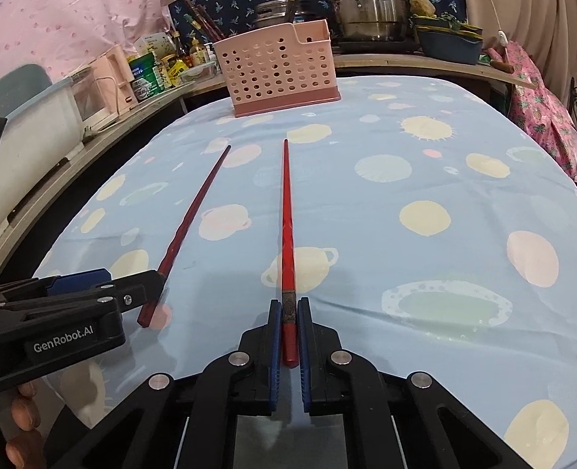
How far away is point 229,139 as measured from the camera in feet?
1.077

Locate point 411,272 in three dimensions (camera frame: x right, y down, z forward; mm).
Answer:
(66, 20, 128)

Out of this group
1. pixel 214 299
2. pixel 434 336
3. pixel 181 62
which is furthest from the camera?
pixel 181 62

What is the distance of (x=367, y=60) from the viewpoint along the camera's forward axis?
549mm

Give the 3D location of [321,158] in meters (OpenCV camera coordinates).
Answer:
(0.031, -0.072, 0.236)

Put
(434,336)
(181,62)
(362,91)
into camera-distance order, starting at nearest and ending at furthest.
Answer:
(434,336) < (362,91) < (181,62)

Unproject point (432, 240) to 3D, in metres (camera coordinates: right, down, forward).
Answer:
(0.087, 0.003, 0.139)

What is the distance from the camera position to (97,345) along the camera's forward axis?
0.234 feet

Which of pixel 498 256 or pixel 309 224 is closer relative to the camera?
pixel 498 256

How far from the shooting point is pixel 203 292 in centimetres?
15.1

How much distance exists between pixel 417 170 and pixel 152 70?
99.3cm

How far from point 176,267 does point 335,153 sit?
173mm

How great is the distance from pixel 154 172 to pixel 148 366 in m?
0.281

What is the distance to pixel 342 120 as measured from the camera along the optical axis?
0.295 metres

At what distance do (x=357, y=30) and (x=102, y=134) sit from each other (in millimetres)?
826

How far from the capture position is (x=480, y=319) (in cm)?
9.7

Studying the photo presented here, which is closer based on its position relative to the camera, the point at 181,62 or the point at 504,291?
the point at 504,291

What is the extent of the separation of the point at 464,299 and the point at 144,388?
141 mm

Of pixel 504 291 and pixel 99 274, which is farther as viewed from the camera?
pixel 99 274

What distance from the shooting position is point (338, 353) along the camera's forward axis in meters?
0.075

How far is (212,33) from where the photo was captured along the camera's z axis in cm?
31.4

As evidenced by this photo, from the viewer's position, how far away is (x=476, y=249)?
4.93 inches

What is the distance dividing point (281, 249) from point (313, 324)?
7.4 cm
